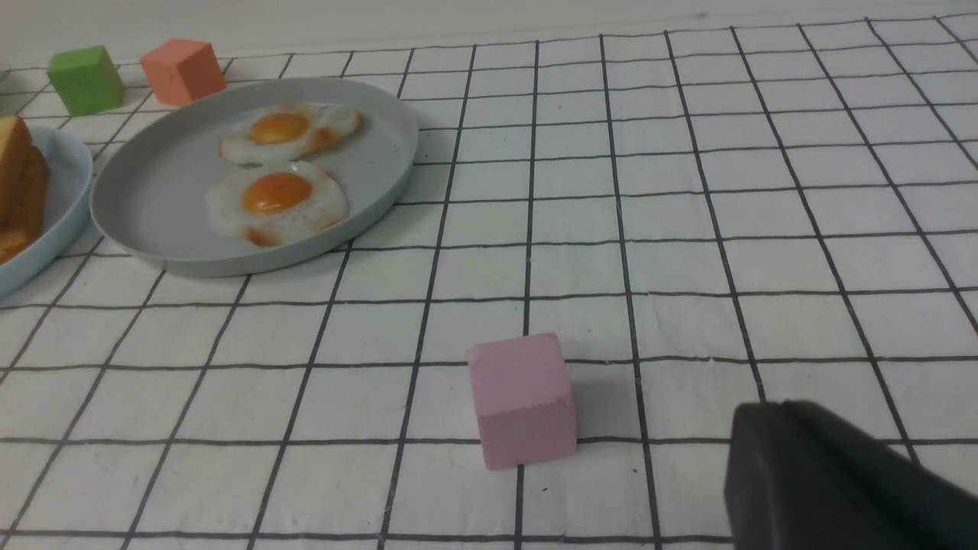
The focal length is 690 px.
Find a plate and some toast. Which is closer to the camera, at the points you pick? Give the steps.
Plate: pixel (161, 173), depth ~ 43.1 cm
Toast: pixel (21, 228), depth ~ 37.1 cm
Comparison: 37.1 < 43.1
Answer: toast
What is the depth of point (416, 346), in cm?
31.5
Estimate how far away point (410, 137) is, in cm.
41.9
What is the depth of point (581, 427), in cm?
27.5
